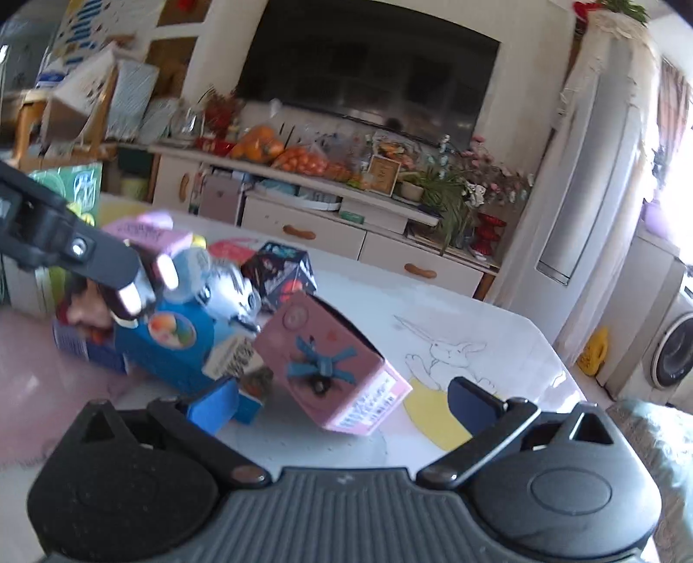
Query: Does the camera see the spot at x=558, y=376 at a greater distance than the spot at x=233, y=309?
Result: yes
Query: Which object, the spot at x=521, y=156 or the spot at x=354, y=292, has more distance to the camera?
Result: the spot at x=521, y=156
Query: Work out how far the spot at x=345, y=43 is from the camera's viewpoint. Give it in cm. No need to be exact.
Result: 114 cm
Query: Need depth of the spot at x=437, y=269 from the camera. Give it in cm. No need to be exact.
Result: 135 cm
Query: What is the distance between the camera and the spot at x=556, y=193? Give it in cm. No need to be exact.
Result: 131 cm
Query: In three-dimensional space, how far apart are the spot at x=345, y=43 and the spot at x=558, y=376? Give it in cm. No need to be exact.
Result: 156 cm
